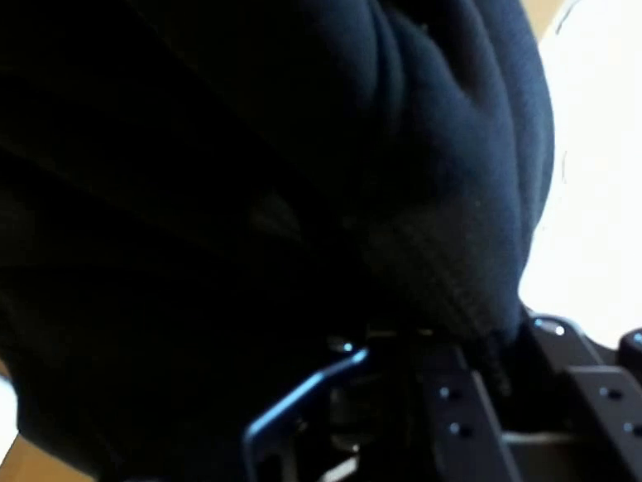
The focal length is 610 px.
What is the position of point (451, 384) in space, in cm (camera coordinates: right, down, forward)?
(2.2, 2.4, 10.0)

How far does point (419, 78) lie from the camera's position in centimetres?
11.3

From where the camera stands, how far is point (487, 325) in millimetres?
126

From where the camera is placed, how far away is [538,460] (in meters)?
0.09

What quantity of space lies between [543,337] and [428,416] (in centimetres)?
4.5

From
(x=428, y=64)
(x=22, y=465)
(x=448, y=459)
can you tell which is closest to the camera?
(x=448, y=459)

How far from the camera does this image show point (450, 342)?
0.12 metres

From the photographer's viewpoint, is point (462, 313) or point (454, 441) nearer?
point (454, 441)

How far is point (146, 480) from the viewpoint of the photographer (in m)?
0.09

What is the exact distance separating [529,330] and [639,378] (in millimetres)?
23

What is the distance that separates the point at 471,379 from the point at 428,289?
0.081ft

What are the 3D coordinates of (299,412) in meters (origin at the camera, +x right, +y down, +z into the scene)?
(-0.003, 0.029, 0.104)

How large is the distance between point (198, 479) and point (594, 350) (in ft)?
0.27

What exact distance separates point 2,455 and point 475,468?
51.5cm

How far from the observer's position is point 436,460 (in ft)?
0.27

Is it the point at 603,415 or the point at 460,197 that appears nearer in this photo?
the point at 603,415

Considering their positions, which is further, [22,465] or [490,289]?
[22,465]

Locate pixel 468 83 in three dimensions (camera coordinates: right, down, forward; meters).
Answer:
(0.029, -0.031, 0.118)

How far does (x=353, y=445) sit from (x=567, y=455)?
0.04 m

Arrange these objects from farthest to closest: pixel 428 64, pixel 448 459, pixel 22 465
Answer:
pixel 22 465, pixel 428 64, pixel 448 459

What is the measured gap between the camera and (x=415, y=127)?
11.3 cm

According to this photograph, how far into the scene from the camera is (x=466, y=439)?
0.285 ft

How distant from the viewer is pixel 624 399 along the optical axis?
95 mm
